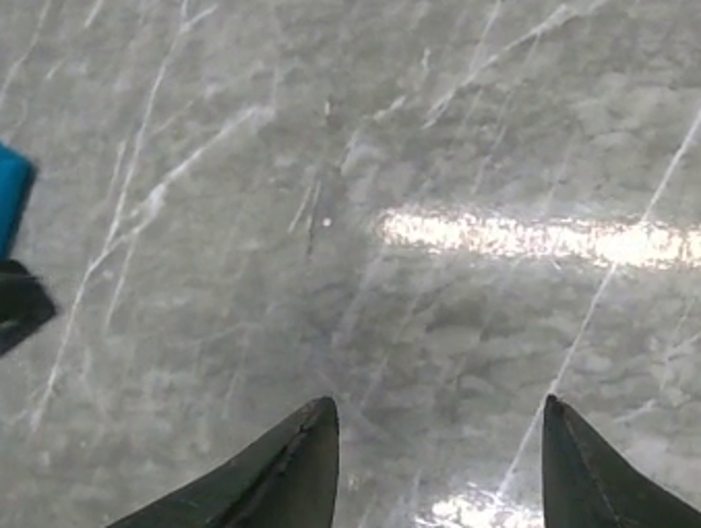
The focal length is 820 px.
1. Which is nearer in depth, the spot at [242, 384] or the spot at [439, 473]?
the spot at [439, 473]
2. Is the spot at [160, 5] at less than 1.1 m from the camera?
yes
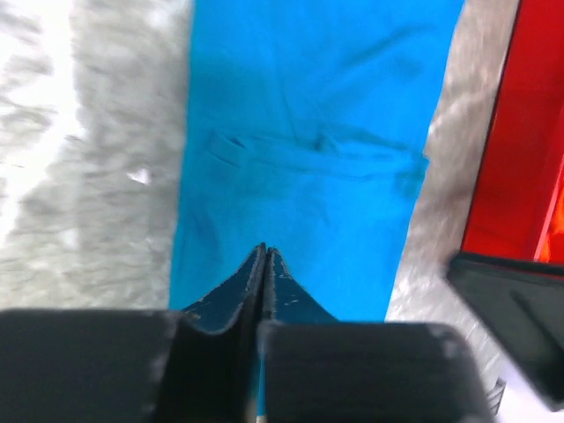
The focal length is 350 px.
3. Which is nearer in depth, the spot at [442, 174] or the spot at [191, 122]?
the spot at [191, 122]
4. Is the spot at [36, 235] at less than 0.39 m from the camera?
yes
